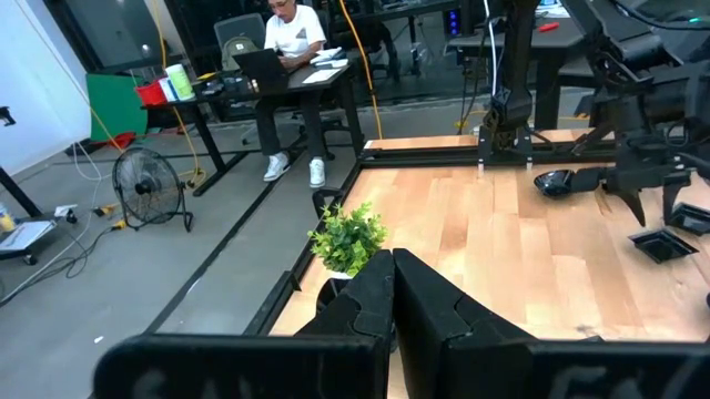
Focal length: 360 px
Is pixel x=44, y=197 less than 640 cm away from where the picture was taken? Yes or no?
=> yes
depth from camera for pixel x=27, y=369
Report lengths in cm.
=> Estimated at 157.7 cm.
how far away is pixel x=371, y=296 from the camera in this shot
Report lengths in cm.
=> The camera is 7.3 cm from pixel x=371, y=296.
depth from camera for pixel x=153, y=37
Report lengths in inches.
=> About 140.9 in from the camera.
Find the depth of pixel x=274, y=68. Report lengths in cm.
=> I'd estimate 217.7 cm.
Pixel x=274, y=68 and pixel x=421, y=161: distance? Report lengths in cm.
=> Just about 158.9 cm.
